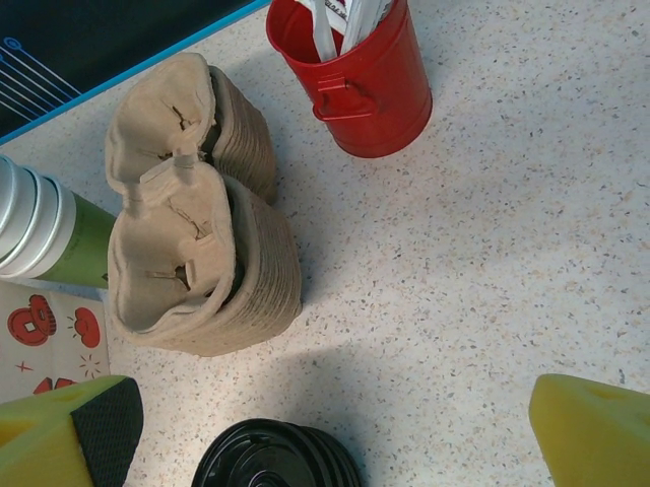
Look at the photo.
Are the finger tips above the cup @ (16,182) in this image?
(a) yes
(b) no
(b)

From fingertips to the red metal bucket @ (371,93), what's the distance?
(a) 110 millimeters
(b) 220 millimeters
(b)

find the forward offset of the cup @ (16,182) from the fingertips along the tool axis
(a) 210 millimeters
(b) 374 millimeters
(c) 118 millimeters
(a)

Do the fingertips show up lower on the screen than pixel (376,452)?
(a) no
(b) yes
(a)

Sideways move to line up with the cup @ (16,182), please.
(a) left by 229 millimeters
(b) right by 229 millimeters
(a)

